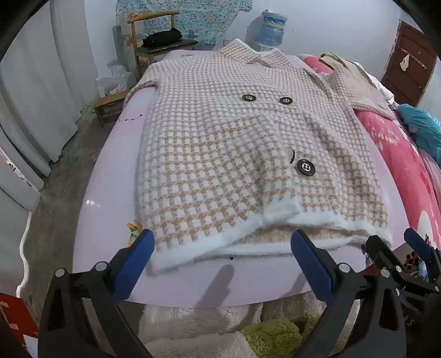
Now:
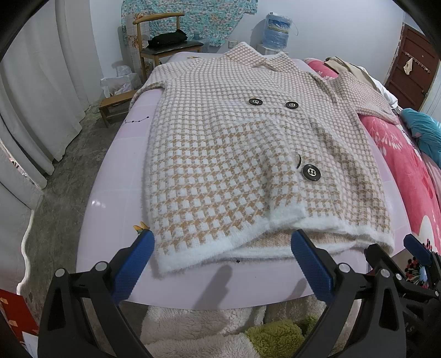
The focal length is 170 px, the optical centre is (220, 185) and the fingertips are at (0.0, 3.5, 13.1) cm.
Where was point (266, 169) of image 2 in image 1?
[259, 164]
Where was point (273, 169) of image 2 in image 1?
[266, 164]
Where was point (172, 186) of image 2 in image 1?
[164, 183]
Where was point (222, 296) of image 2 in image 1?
[218, 295]
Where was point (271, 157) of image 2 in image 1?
[264, 152]
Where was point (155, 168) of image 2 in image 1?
[147, 166]
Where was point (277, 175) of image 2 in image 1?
[270, 170]
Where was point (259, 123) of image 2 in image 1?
[252, 118]
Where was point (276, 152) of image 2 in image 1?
[269, 147]
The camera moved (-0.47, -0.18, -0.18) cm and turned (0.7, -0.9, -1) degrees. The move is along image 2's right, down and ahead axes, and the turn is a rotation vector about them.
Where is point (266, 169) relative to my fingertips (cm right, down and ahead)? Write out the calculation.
In image 1: (259, 164)
Lens distortion: small
Corrected for the turn = (259, 164) rotated by (-0.7, 0.9, 1) degrees = (262, 167)
Shift in x = 262 − 266 = -4 px, too small to triangulate
Depth ≈ 16.8 cm
Right of the camera ≈ 4.7 cm
Down from the camera ≈ -1.6 cm
From the fingertips = (right, down, depth) − fingertips = (4.7, -1.6, 16.8) − (0.0, 3.5, 13.1) = (4.7, -5.1, 3.7) cm
Would closing now pinch that exact spot? no
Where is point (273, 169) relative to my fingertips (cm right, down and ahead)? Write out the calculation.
In image 1: (266, 164)
Lens distortion: small
Corrected for the turn = (266, 164) rotated by (-0.7, 0.9, 1) degrees = (269, 167)
Shift in x = 269 − 273 = -4 px, too small to triangulate
Depth ≈ 16.5 cm
Right of the camera ≈ 5.3 cm
Down from the camera ≈ -1.6 cm
From the fingertips = (right, down, depth) − fingertips = (5.3, -1.6, 16.5) − (0.0, 3.5, 13.1) = (5.3, -5.1, 3.4) cm
Would closing now pinch that exact spot? no
